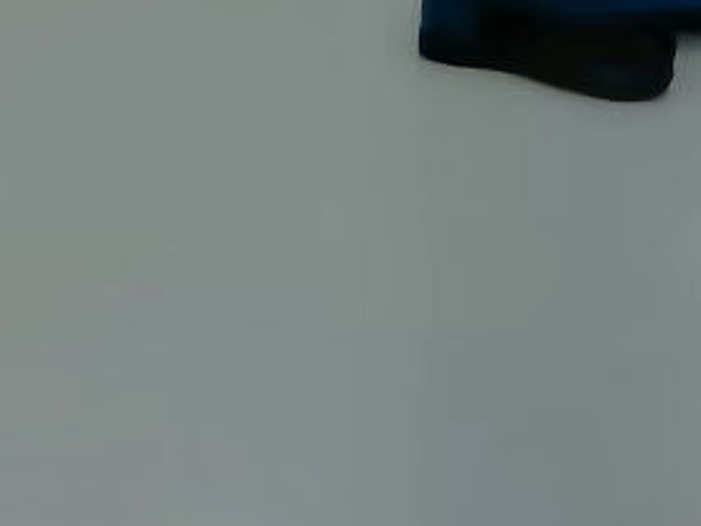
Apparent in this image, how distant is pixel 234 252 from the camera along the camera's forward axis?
0.559 m

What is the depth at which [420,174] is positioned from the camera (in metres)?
0.576

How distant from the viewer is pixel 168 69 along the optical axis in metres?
0.602

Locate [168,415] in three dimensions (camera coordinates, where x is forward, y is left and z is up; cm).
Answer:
(52.5, 6.2, -5.2)

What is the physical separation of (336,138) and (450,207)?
0.173 ft

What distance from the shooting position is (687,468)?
514 mm

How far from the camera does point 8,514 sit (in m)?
0.507

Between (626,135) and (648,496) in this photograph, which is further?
(626,135)

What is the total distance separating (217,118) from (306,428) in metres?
0.135

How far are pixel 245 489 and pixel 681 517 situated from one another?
142mm

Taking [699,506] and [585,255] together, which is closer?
[699,506]

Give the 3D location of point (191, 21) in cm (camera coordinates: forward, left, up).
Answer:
(61.5, 6.4, 9.7)

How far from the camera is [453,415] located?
52.5 centimetres

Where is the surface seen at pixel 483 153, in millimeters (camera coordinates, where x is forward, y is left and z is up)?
(581, -50, 41)

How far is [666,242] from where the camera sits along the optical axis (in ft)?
1.839

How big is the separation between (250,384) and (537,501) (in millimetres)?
105

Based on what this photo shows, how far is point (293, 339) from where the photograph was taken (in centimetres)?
54.1

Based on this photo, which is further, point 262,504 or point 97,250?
point 97,250

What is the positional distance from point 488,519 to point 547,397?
4.9cm

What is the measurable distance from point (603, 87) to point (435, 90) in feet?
0.210

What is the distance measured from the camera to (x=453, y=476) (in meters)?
0.514
